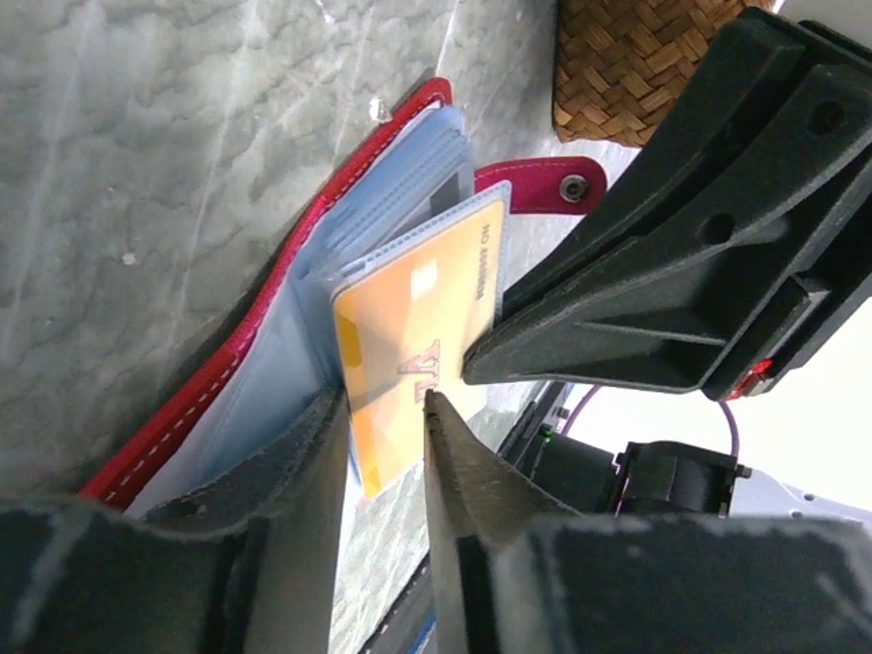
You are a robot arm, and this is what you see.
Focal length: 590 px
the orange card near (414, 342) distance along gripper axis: 0.6 inches
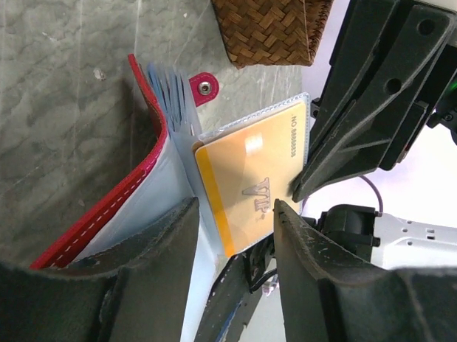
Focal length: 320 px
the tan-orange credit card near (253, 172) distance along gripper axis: 0.5 inches
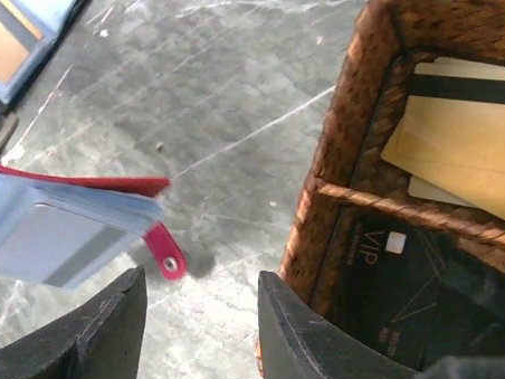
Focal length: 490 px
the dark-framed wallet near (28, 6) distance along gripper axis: 12.7 inches
